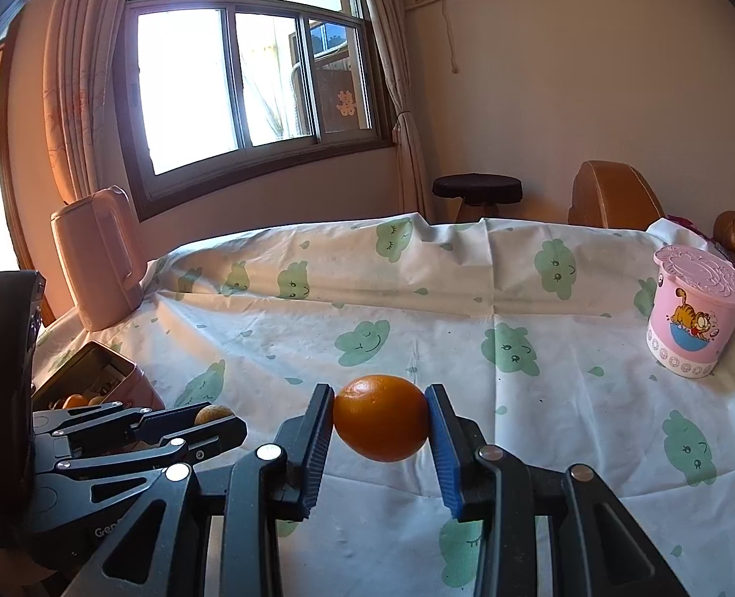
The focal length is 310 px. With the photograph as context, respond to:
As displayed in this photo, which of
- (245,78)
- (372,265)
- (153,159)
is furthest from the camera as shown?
(245,78)

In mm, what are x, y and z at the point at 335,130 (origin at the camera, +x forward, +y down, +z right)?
(1827, -1102, -213)

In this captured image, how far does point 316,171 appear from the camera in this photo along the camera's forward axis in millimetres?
1651

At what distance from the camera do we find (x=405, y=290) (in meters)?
0.309

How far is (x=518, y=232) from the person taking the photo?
298 millimetres

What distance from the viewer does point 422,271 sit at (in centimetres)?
30.6

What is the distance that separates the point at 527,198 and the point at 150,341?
7.850 ft

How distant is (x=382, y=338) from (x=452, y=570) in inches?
7.69

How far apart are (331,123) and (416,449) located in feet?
6.784

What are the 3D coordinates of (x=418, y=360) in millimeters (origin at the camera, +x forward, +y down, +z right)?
(235, 48, 39)

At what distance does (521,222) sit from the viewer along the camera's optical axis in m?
0.311

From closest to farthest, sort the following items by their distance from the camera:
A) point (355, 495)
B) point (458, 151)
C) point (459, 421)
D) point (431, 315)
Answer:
point (459, 421)
point (355, 495)
point (431, 315)
point (458, 151)

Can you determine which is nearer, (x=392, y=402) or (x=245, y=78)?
(x=392, y=402)

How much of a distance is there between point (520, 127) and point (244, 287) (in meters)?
2.259

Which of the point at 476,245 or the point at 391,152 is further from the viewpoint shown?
the point at 391,152

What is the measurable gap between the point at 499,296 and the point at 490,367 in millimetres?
89

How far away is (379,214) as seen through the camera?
2.173 metres

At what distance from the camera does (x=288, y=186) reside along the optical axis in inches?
60.15

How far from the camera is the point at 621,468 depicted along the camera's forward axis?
11.6 cm

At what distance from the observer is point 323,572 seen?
0.345 feet

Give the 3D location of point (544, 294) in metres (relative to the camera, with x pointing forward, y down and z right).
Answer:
(0.262, -0.005, 0.167)

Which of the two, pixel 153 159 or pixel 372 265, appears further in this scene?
pixel 153 159

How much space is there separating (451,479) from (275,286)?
331 millimetres
